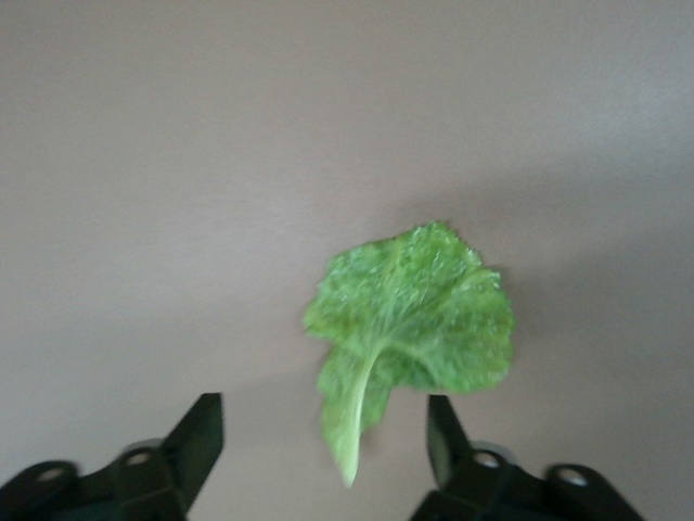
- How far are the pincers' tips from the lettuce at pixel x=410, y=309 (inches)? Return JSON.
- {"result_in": 4.7}
